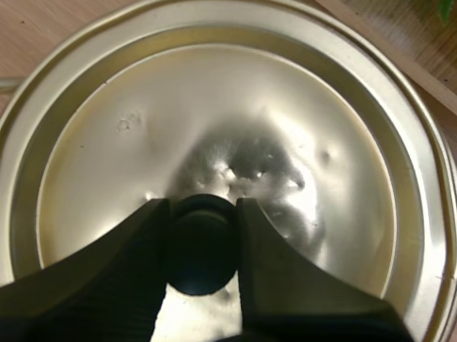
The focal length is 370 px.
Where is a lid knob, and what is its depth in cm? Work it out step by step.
Position in the image: (203, 254)
Edge pixels: (202, 194), (202, 295)
Size in pixels = 295 - 194 = 101 px
Actual size ≈ 3.2 cm
Depth = focal length · actual size / size in pixels = 370 · 3.2 / 101 = 11.7 cm
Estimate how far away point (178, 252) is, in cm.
11.3
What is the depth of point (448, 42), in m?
0.197
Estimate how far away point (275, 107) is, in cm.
13.9
